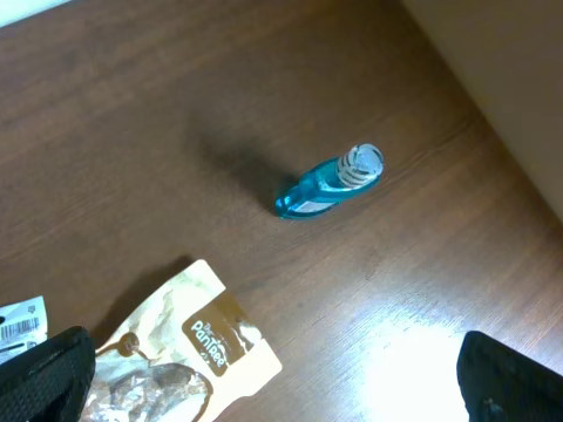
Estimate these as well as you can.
quick one: in the image, would the blue bottle go down or up to get to the cream packet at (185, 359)?
down
Should the cream packet be moved right or left so that it lands in the horizontal middle of the photo?
right
Tell me whether the blue bottle needs to go down or up in the image to reach the barcode.
down
Should the gripper move right or left so that it ends up farther from the blue bottle?
left
which direction should the gripper slide sideways so it gets farther from the barcode?
right
